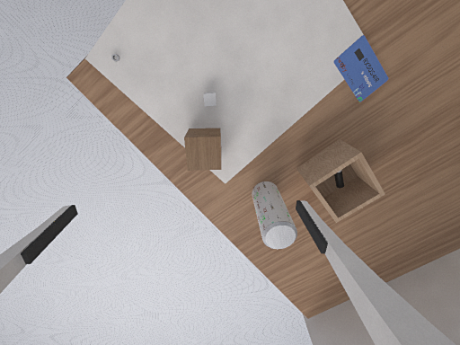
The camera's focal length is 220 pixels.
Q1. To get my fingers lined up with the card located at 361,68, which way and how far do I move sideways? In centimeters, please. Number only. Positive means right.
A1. 24.9

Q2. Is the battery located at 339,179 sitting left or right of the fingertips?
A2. right

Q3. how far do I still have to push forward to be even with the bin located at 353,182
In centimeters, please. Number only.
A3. 27.5

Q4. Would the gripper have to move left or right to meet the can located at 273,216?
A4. right

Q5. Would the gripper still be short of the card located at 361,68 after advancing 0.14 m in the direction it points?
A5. yes

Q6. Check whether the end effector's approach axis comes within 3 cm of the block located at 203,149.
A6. no

